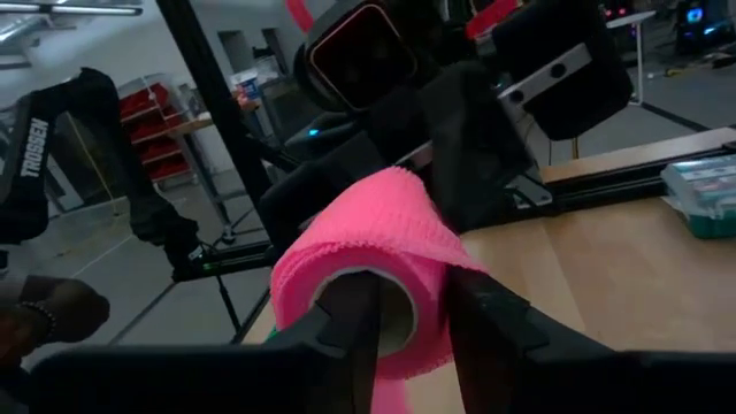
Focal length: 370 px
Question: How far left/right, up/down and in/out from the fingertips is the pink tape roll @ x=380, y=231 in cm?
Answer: The fingertips need to go 0.8 cm to the left, 1.8 cm up and 1.2 cm back.

